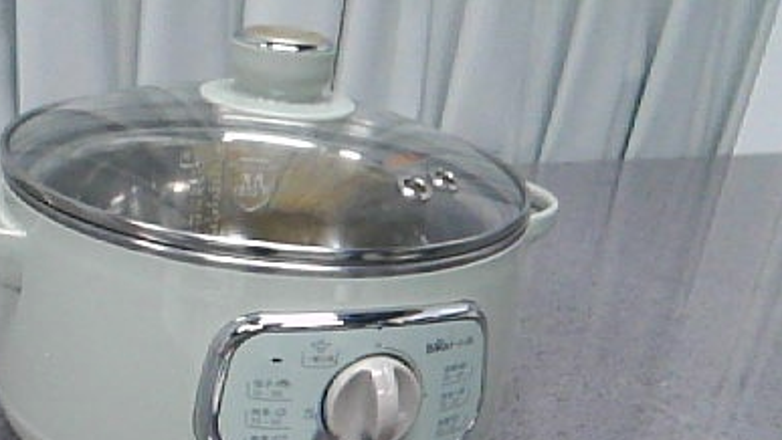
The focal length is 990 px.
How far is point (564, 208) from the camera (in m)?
0.91
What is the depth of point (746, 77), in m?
1.16
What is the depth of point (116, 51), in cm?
81.1
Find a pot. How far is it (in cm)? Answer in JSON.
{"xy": [245, 263], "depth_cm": 35.4}
